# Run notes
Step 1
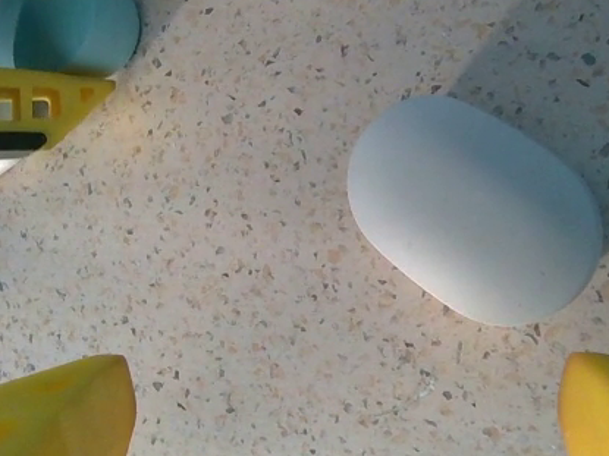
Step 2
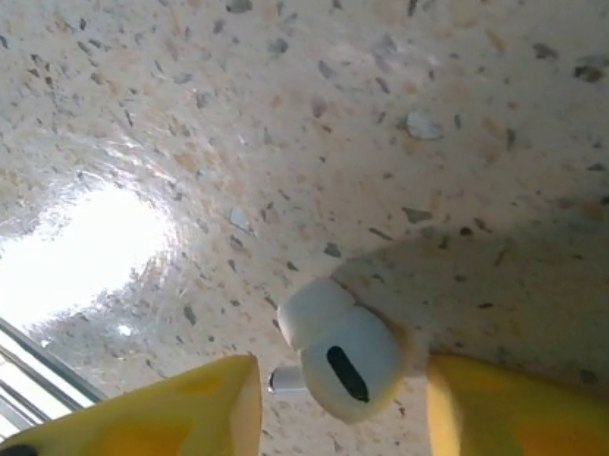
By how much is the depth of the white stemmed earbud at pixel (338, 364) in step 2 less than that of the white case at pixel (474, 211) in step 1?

3.5 centimeters

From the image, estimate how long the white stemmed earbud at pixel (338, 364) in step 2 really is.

2.3 centimeters

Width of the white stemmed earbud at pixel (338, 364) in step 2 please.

1.5 centimeters

